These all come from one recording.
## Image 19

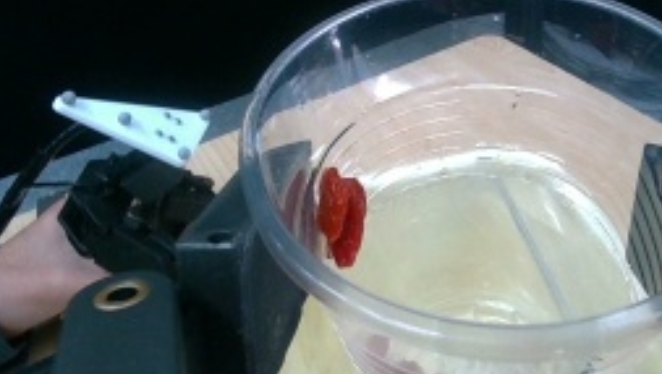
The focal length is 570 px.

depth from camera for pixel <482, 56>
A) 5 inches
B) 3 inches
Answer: A)
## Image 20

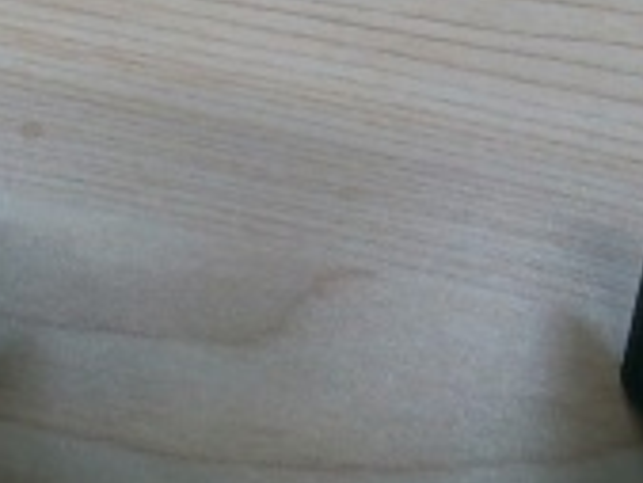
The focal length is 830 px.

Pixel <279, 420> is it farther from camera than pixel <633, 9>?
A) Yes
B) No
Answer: B)
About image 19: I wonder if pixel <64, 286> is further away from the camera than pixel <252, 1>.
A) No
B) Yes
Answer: A)
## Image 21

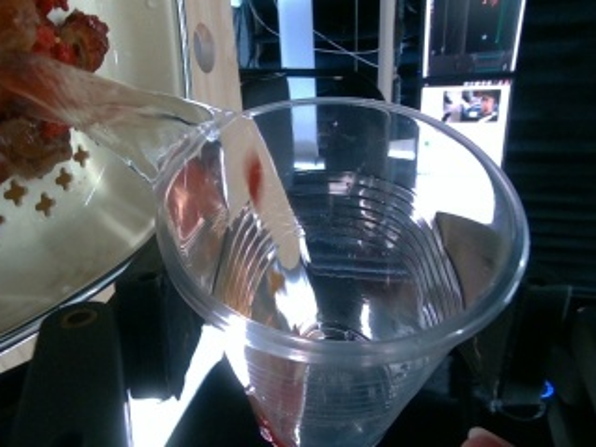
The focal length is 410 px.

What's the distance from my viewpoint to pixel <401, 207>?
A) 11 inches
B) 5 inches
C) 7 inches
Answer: B)
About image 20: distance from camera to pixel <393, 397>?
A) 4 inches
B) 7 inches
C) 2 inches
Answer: A)
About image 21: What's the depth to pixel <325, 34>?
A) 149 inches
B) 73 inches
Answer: B)
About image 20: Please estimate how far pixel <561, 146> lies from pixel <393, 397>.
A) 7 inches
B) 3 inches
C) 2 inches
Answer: C)
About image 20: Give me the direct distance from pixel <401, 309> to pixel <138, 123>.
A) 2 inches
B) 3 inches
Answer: A)
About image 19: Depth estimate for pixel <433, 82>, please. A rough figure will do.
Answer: 5 inches.
